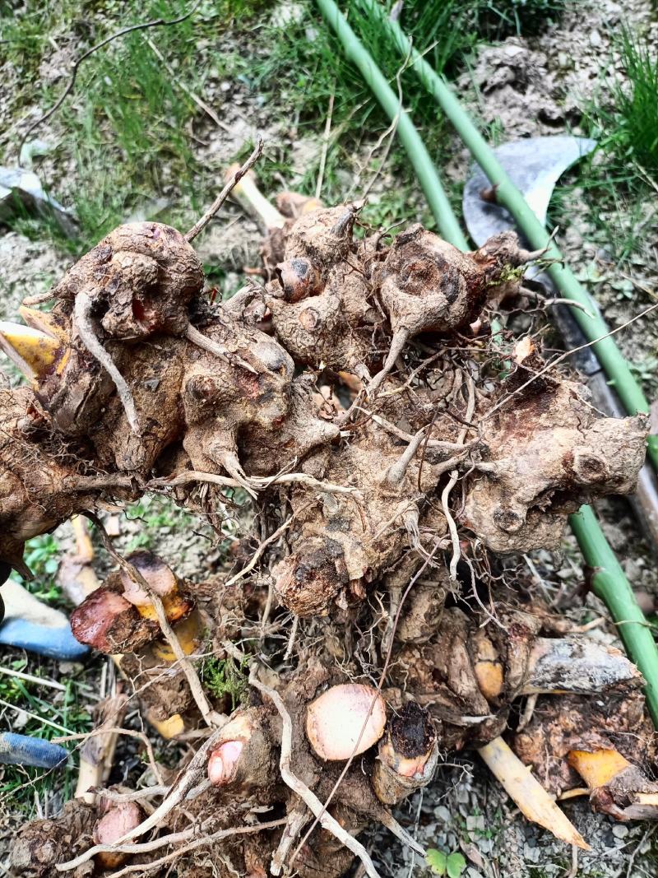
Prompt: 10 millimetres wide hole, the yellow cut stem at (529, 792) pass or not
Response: no

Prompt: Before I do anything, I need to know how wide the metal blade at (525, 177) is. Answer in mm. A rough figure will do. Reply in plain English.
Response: Somewhere near 75 millimetres.

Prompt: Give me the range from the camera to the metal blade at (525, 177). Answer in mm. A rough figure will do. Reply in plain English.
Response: It's about 779 millimetres away.

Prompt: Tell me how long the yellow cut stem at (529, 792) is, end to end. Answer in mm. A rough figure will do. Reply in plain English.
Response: around 92 millimetres

